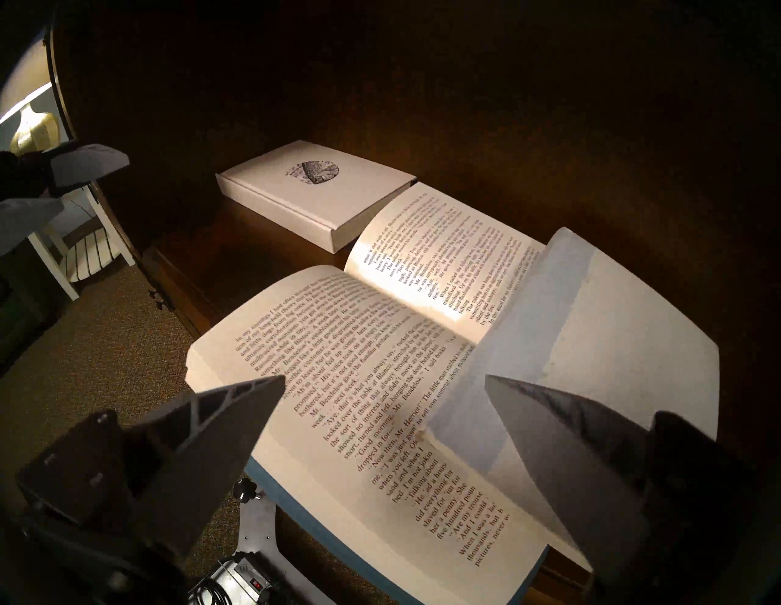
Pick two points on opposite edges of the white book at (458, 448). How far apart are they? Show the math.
Actual size ~ 24.1 cm
Opposite edges: (330, 266), (539, 563)
Size in the image = sqrt((539 - 330)**2 + (563 - 266)**2) = 363 px
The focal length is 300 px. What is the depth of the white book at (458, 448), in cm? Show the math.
Distance = focal length * actual size / size in the image = 300 * 24.1 / 363 = 19.9 cm
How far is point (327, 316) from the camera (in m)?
0.200
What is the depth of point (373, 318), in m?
0.207
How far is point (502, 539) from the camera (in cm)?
13.7
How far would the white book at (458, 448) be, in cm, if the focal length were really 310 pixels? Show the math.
Distance = focal length * actual size / size in the image = 310 * 24.1 / 363 = 20.6 cm
